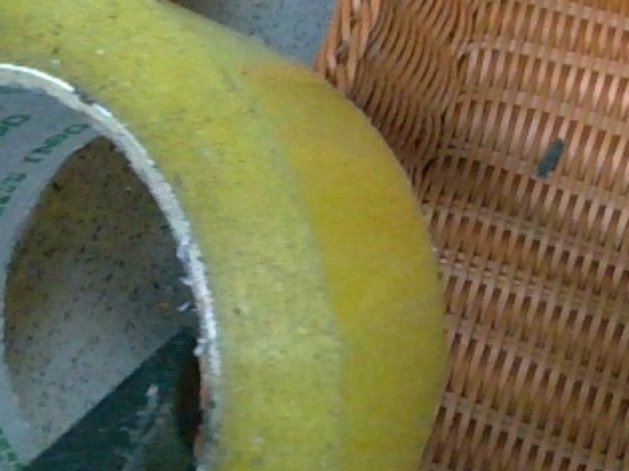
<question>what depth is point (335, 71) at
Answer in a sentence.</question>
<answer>Point (335, 71) has a depth from the camera of 242 mm.</answer>
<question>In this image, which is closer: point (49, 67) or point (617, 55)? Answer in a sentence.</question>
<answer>Out of point (49, 67) and point (617, 55), closest to the camera is point (49, 67).</answer>
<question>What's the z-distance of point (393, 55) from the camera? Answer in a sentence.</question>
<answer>From the lens, point (393, 55) is about 262 mm away.</answer>
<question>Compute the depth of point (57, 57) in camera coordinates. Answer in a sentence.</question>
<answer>Measured from the camera, point (57, 57) is 105 mm away.</answer>
